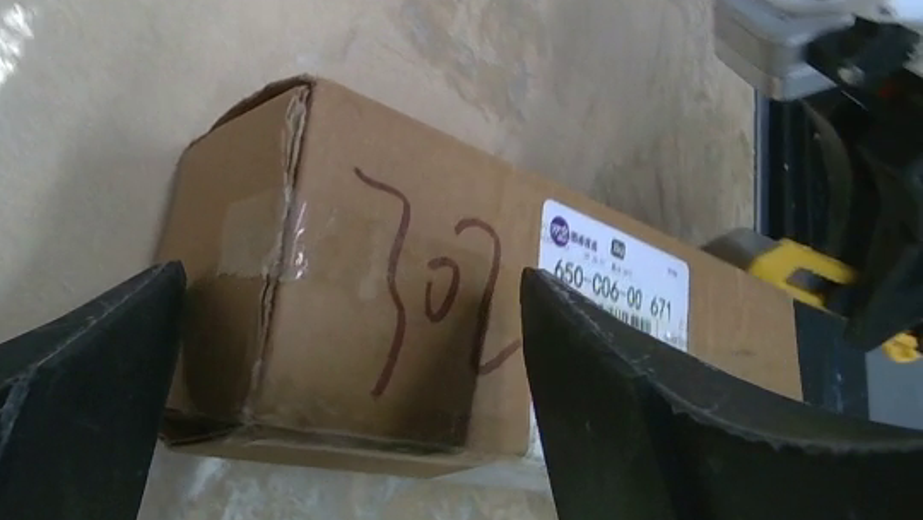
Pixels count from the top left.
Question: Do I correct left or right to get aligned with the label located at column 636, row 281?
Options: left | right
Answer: right

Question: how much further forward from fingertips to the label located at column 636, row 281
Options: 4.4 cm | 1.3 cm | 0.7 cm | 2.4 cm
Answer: 2.4 cm

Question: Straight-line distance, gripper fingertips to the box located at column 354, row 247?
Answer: 1.4 cm.

